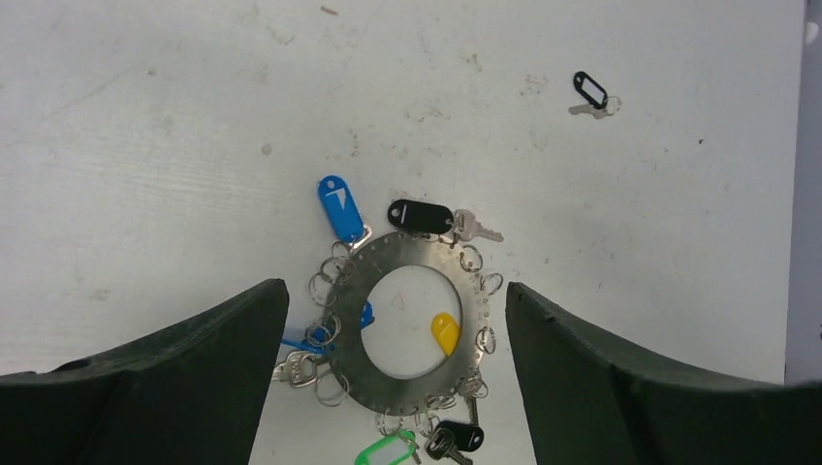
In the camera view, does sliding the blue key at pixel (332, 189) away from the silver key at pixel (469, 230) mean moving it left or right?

left

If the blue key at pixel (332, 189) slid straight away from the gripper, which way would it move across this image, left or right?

left

